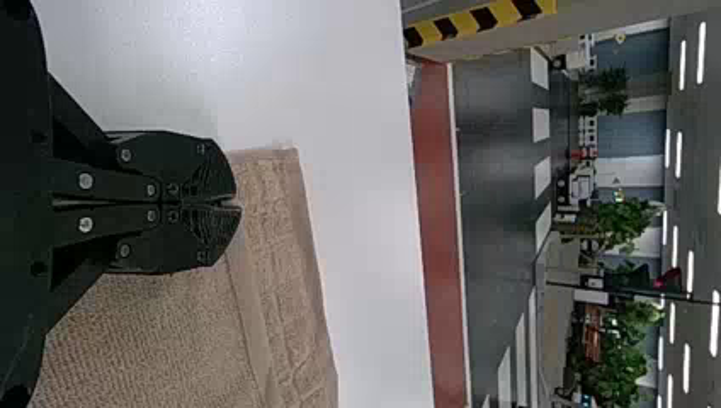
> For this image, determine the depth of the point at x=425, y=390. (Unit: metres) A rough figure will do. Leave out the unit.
0.45
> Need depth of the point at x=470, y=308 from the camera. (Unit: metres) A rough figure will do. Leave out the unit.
3.26
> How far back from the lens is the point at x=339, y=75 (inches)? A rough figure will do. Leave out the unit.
12
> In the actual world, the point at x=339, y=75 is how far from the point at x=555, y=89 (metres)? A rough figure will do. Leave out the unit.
9.36
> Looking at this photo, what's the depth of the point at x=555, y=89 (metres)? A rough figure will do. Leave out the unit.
8.21
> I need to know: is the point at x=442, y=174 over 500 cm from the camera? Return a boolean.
false
